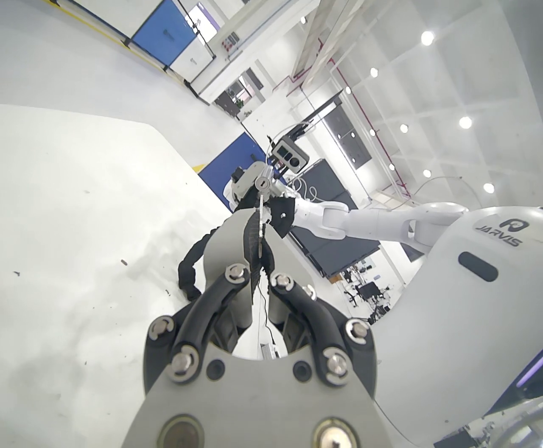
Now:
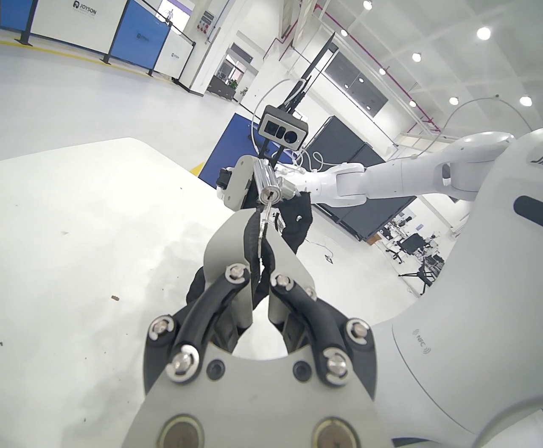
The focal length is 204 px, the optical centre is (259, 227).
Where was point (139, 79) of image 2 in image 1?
[153, 71]
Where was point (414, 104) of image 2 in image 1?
[393, 167]
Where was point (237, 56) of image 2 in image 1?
[249, 80]
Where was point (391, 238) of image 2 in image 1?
[350, 282]
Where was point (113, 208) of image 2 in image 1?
[128, 182]
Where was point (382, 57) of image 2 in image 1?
[375, 120]
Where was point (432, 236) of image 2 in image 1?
[387, 288]
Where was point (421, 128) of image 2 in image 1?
[395, 190]
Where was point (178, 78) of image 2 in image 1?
[190, 82]
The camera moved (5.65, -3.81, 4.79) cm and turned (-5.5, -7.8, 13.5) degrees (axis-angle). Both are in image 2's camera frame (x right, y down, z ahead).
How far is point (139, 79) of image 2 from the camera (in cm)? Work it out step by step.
In image 1: (153, 71)
Lens distortion: too large to triangulate
Estimated depth ≈ 358.5 cm
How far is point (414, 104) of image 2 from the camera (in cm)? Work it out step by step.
In image 1: (393, 167)
Lens distortion: too large to triangulate
Estimated depth ≈ 520.2 cm
